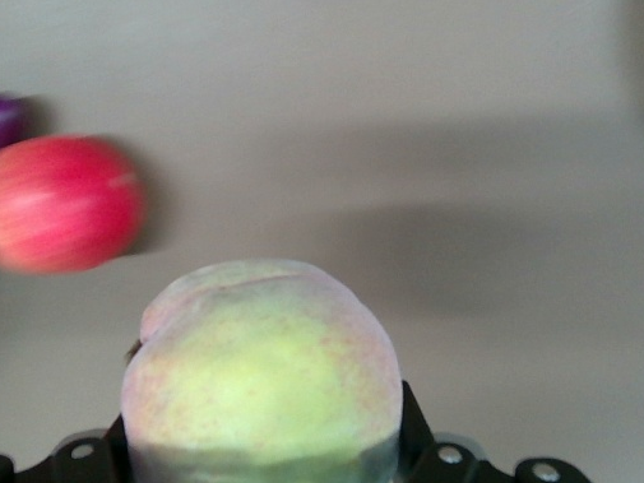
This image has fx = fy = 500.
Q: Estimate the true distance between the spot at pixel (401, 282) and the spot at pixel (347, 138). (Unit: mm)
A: It's about 101 mm.
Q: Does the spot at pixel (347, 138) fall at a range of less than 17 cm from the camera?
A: No
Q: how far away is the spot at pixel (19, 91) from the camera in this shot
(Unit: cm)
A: Looks like 28.2 cm.
